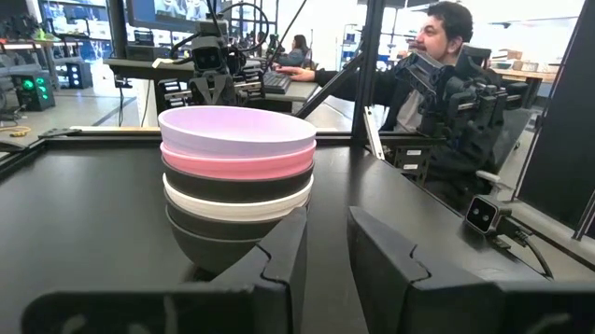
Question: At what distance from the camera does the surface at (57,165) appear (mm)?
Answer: Around 563mm.

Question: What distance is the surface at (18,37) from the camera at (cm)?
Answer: Around 441.4cm.

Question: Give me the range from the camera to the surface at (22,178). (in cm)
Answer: Around 50.7cm.

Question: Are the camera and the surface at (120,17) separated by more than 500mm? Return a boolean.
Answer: True

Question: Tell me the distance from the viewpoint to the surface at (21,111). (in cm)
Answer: Around 441.1cm.

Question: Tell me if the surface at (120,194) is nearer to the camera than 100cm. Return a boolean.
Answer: True

